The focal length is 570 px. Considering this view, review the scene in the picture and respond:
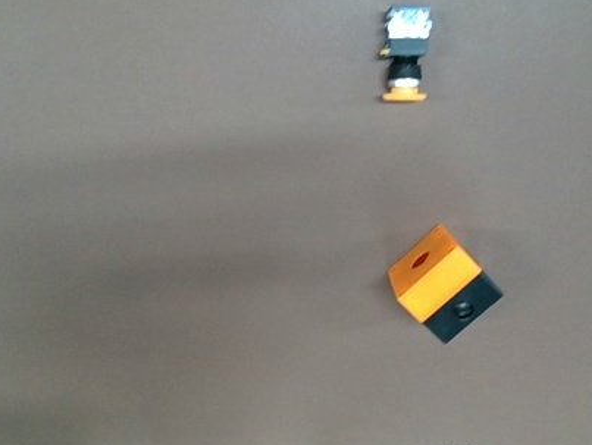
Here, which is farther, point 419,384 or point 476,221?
point 419,384

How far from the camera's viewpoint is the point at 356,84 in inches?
20.49

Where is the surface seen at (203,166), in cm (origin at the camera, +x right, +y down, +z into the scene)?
(-8.7, -5.2, 54.6)

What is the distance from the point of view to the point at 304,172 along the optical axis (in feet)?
1.785

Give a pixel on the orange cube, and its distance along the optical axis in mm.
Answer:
[442,281], 493 mm

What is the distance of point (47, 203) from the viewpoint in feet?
1.840

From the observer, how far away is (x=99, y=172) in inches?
21.69

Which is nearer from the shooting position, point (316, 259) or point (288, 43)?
point (288, 43)

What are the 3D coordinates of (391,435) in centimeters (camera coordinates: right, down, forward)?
(10.7, 23.8, 62.0)

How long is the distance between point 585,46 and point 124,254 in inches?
18.70

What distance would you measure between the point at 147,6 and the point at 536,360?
1.700 feet

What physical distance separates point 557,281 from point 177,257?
38.5cm

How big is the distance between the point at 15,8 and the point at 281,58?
0.236 m

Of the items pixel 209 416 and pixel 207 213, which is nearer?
pixel 207 213

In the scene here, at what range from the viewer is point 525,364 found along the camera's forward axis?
592 mm

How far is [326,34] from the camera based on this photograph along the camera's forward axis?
510 millimetres

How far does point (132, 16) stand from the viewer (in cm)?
51.2

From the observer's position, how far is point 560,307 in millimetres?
573
